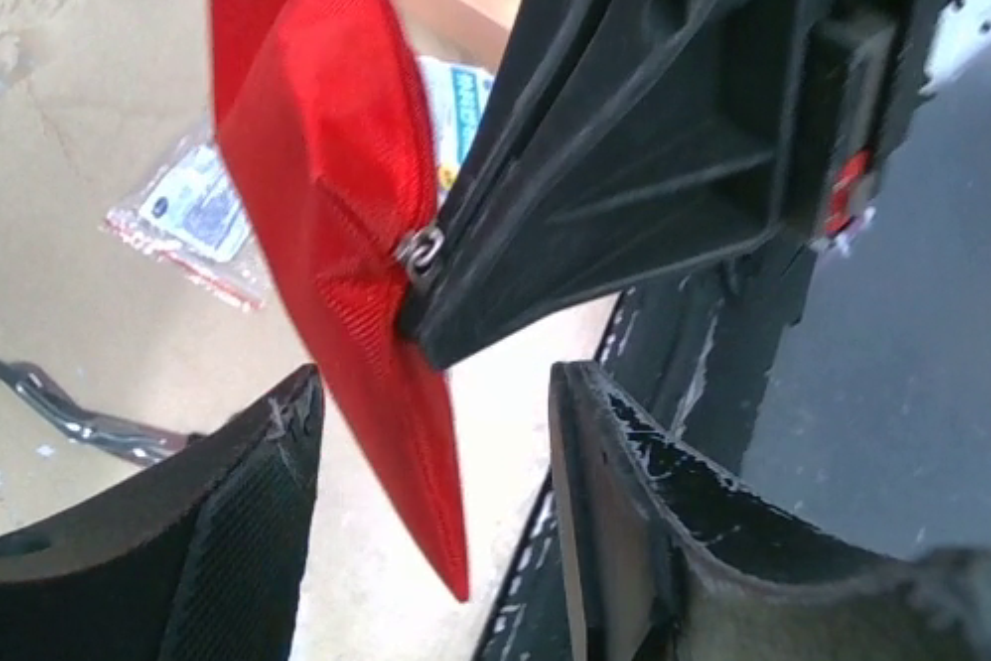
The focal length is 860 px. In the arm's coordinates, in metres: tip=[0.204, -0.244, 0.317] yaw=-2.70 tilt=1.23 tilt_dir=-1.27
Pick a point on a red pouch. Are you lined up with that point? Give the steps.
Red pouch: at (324, 120)
Spot straight below the gripper: (406, 410)
Offset right in the image: about -0.025 m
Offset up in the image: about 0.047 m
Image right, in the arm's axes = (cos(yaw), sin(yaw)) = (cos(-2.70), sin(-2.70)) = (-0.904, -0.427)
Image up, in the arm's axes = (-sin(yaw), cos(yaw)) = (0.427, -0.904)
Move = offset right * image right + offset up * image up = -0.025 * (-0.904, -0.427) + 0.047 * (0.427, -0.904) = (0.043, -0.032) m
Goal = tip + move = (0.204, -0.244) + (0.043, -0.032) = (0.247, -0.276) m
Distance to move = sqrt(0.043^2 + (-0.032)^2) = 0.054 m
Lined up (within 0.02 m)? 0.054 >= 0.02, so no
